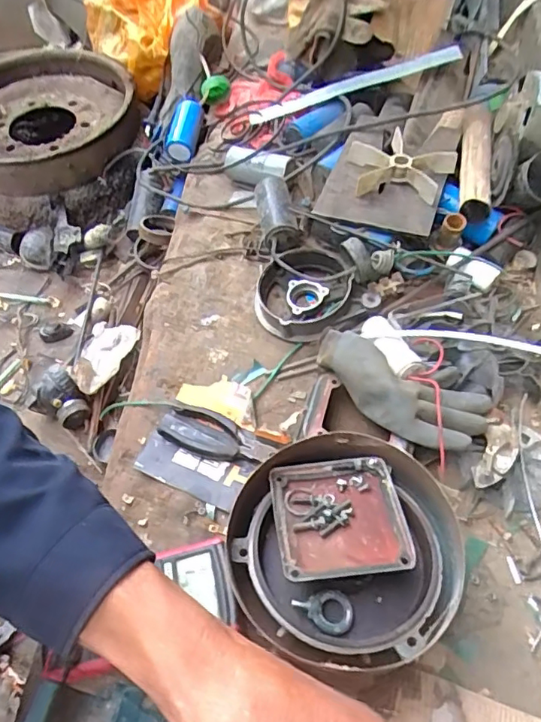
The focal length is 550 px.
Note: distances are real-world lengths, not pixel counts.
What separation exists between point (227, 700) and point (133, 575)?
63 mm

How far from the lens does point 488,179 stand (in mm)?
759

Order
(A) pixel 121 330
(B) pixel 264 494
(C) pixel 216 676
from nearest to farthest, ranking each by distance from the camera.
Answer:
(C) pixel 216 676 < (B) pixel 264 494 < (A) pixel 121 330

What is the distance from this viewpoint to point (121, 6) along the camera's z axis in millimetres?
1251

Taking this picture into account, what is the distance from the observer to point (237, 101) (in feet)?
3.724

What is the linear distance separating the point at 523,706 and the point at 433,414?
26.2cm

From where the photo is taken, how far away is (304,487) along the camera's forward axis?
20.51 inches

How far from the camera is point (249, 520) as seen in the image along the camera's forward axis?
19.91 inches

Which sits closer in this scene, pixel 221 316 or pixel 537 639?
pixel 537 639

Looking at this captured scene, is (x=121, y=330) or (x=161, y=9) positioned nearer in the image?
(x=121, y=330)

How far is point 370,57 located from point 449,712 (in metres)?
1.001

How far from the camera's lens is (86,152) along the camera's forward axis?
1.110 metres

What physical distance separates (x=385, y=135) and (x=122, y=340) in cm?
53.0

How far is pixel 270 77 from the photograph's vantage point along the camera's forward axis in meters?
1.094

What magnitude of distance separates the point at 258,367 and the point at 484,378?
0.264 m

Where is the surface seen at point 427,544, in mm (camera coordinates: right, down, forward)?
(137, 162, 489)

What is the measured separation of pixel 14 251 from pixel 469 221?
848mm

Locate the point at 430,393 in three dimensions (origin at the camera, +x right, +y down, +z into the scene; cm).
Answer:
(16.7, 3.5, 59.0)

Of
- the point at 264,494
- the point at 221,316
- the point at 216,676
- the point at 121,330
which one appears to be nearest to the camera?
the point at 216,676

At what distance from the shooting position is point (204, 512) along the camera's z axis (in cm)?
58.0

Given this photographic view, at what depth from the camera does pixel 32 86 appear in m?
1.310

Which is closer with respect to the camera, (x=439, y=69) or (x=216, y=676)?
(x=216, y=676)

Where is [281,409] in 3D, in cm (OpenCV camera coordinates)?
(1.2, 5.9, 65.5)
